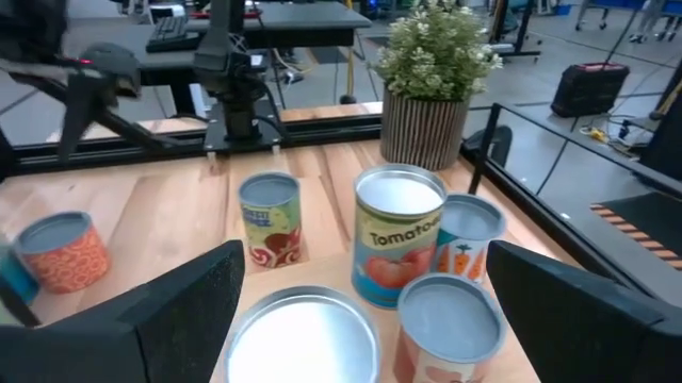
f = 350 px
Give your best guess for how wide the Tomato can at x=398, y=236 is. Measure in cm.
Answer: The Tomato can at x=398, y=236 has a width of 6.0cm.
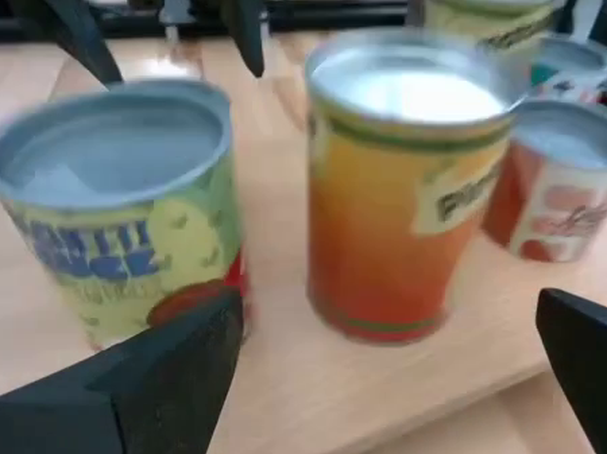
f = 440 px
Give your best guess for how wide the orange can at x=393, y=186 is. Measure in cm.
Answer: The orange can at x=393, y=186 has a width of 5.7cm.
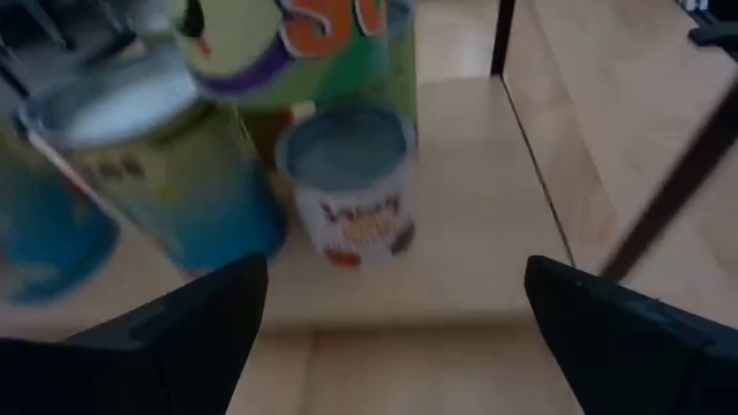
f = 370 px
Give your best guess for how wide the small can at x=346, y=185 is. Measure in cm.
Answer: The small can at x=346, y=185 has a width of 5.4cm.
